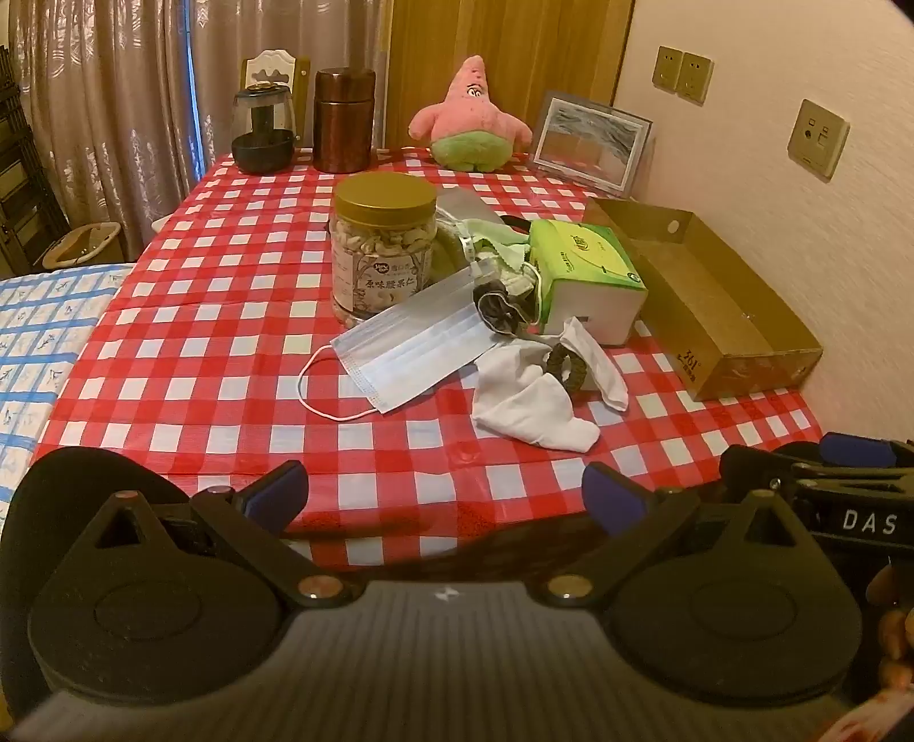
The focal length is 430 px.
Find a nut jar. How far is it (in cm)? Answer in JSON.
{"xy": [382, 225], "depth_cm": 34.0}
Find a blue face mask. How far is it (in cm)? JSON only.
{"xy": [401, 351], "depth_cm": 39.1}
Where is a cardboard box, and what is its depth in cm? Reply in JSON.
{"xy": [721, 326], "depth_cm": 48.5}
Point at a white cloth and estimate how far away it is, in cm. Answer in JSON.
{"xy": [518, 400], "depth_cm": 34.2}
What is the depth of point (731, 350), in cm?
45.1
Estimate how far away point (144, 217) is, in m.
1.60
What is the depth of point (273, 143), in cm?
67.1
